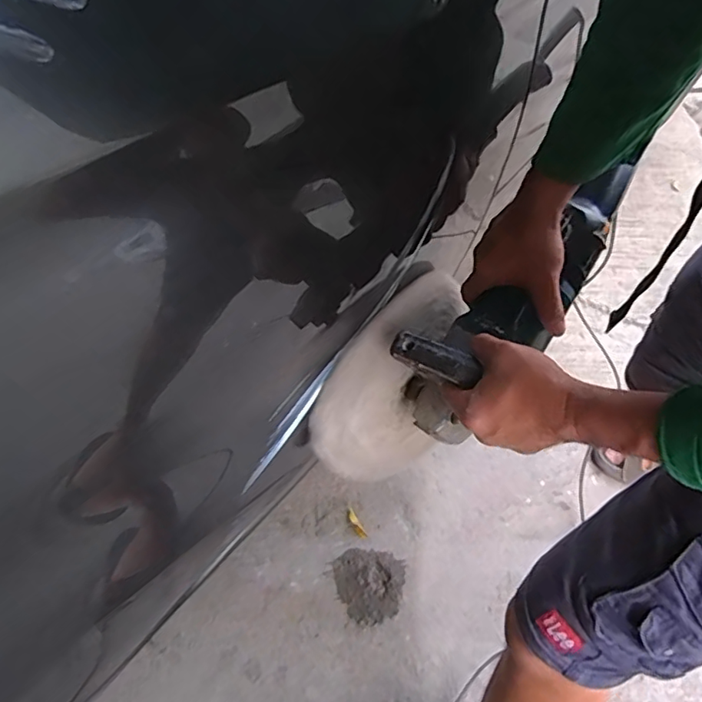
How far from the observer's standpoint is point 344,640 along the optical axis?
899 millimetres

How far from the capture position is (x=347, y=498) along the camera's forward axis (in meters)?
1.025

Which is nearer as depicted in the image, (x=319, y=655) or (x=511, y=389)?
(x=511, y=389)

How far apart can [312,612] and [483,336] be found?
66.2 cm

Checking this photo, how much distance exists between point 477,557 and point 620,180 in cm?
70.0

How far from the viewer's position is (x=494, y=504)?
1.053 metres

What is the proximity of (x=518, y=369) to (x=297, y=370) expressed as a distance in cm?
20.9

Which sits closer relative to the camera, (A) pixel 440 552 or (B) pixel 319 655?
(B) pixel 319 655

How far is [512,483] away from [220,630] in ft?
1.957

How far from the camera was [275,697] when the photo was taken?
856mm

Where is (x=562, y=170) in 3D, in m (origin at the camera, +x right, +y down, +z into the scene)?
(0.184, -0.157, 0.476)

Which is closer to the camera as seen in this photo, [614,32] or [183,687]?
[614,32]

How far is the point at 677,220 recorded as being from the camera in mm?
1557

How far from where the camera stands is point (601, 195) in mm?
554

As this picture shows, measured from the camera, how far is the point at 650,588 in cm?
42.5

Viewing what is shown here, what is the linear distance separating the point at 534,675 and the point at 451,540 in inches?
18.89

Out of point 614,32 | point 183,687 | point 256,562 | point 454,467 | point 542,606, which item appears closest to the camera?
point 614,32

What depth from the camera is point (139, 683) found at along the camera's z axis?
34.28 inches

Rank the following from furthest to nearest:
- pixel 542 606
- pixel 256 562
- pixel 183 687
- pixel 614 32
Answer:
pixel 256 562
pixel 183 687
pixel 542 606
pixel 614 32

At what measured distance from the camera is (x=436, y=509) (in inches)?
40.36

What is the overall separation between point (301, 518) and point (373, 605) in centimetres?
19.7

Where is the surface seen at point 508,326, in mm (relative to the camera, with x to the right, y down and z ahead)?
(156, -25, 542)

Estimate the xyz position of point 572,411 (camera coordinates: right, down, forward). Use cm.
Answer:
(16.5, 4.5, 40.8)
